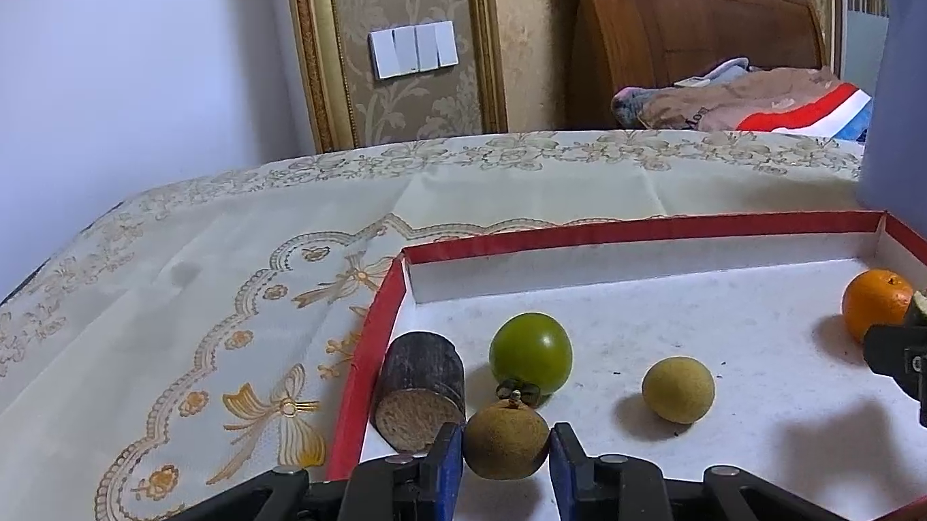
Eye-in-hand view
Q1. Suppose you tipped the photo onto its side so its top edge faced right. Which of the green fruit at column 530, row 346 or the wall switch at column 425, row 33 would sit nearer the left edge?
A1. The green fruit

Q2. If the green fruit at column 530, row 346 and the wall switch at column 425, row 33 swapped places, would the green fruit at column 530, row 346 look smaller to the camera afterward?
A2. Yes

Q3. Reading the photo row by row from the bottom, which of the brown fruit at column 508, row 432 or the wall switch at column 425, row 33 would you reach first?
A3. The brown fruit

